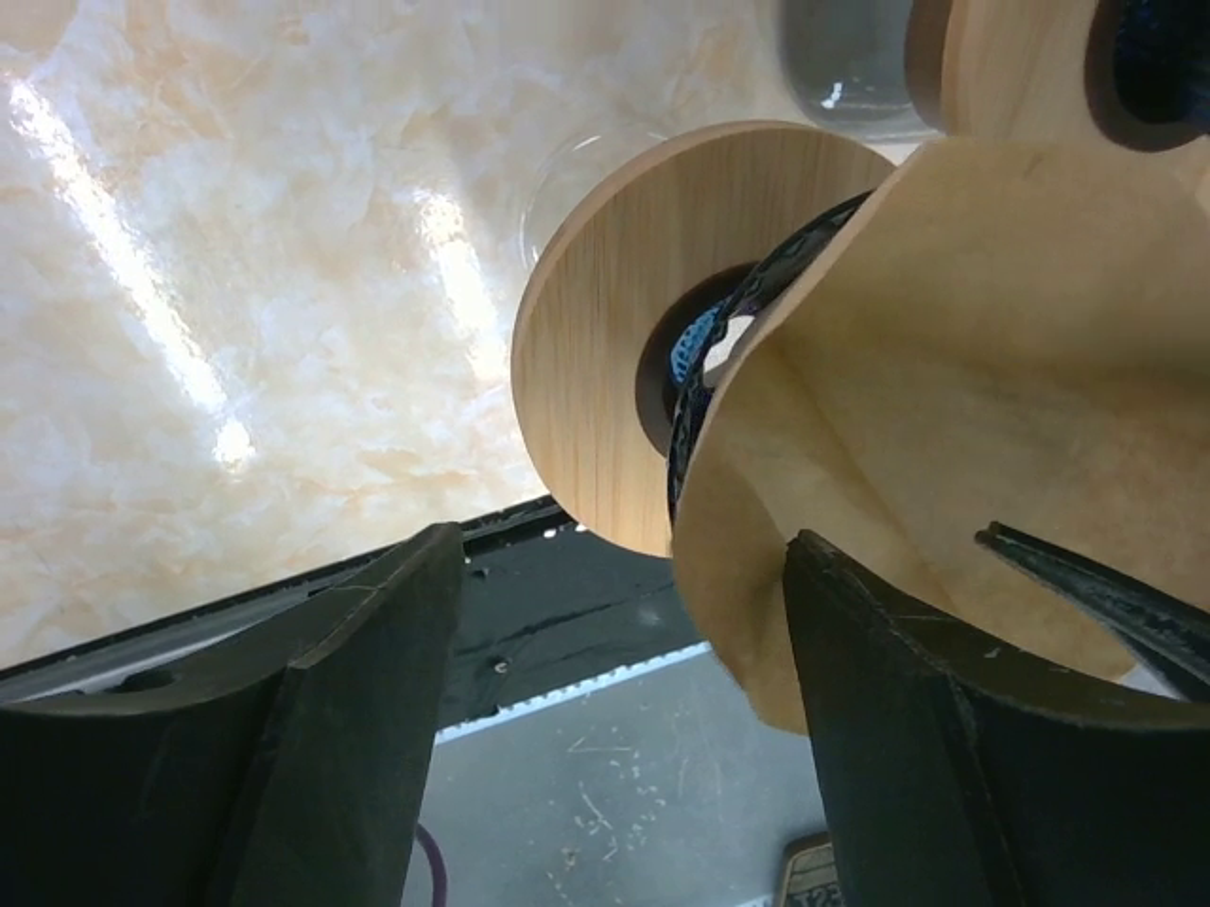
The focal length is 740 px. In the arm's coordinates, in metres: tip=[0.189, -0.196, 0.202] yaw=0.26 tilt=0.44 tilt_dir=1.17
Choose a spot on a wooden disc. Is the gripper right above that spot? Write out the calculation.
Wooden disc: at (694, 208)
Where the gripper would land: (570, 442)
Gap right in the image ≈ 0.030 m
Gap up in the image ≈ 0.056 m
Image right, in the arm's axes = (cos(yaw), sin(yaw)) = (cos(0.26), sin(0.26)) = (0.966, 0.257)
Image up, in the arm's axes = (-sin(yaw), cos(yaw)) = (-0.257, 0.966)
Move = gap right × image right + gap up × image up = 0.030 × (0.966, 0.257) + 0.056 × (-0.257, 0.966) = (0.015, 0.062) m
Target = tip + move = (0.189, -0.196) + (0.015, 0.062) = (0.204, -0.134) m
Length of the move = √(0.015² + 0.062²) = 0.064 m
Lined up (within 0.02 m)? 0.064 ≥ 0.02, so no
